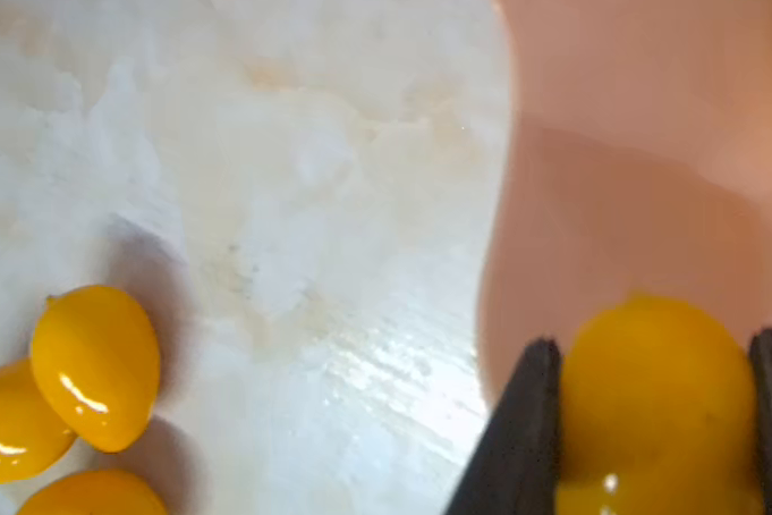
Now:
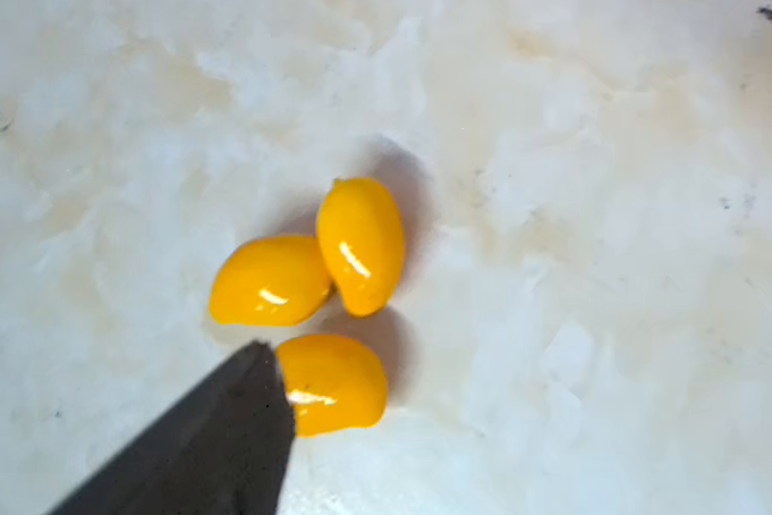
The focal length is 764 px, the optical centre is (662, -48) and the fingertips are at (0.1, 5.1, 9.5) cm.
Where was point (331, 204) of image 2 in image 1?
[42, 335]
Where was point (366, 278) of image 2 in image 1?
[105, 414]
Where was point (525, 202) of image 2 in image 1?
[293, 280]
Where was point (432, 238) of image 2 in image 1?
[194, 335]
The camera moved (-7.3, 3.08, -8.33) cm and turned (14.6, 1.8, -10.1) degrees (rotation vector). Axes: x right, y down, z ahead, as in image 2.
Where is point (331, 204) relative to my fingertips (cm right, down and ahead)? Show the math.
Same point in image 1: (42, 335)
Lens distortion: small
Corrected for the turn = (42, 335) rotated by (-14.6, -1.8, 10.1) degrees = (-197, 485)
Shift in x = -197 − 331 = -528 px
Pixels from centre = -197 − 662 = -859 px
Depth = (focal length × move right − pixels from centre × move ahead) ÷ shift = (764 × (-7.3) − (-859) × (-8.33)) ÷ (-528) = (-5577.2 − 7155.47) ÷ (-528) = -12732.67 ÷ (-528) = 24.1 cm
Right of the camera ≈ -10.5 cm
Down from the camera ≈ 7.4 cm
From the fingertips = (right, down, depth) − fingertips = (-10.5, 7.4, 24.1) − (0.1, 5.1, 9.5) = (-10.6, 2.3, 14.6) cm
If I closed now, would that point be between the fingertips? no
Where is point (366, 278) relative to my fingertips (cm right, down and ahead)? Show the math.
Same point in image 1: (105, 414)
Lens distortion: small
Corrected for the turn = (105, 414) rotated by (-14.6, -1.8, 10.1) degrees = (-164, 609)
Shift in x = -164 − 366 = -530 px
Pixels from centre = -164 − 662 = -826 px
Depth = (focal length × move right − pixels from centre × move ahead) ÷ shift = (764 × (-7.3) − (-826) × (-8.33)) ÷ (-530) = (-5577.2 − 6880.58) ÷ (-530) = -12457.78 ÷ (-530) = 23.5 cm
Right of the camera ≈ -9.2 cm
Down from the camera ≈ 9.4 cm
From the fingertips = (right, down, depth) − fingertips = (-9.2, 9.4, 23.5) − (0.1, 5.1, 9.5) = (-9.3, 4.3, 14.0) cm
If I closed now, would that point be between the fingertips? no
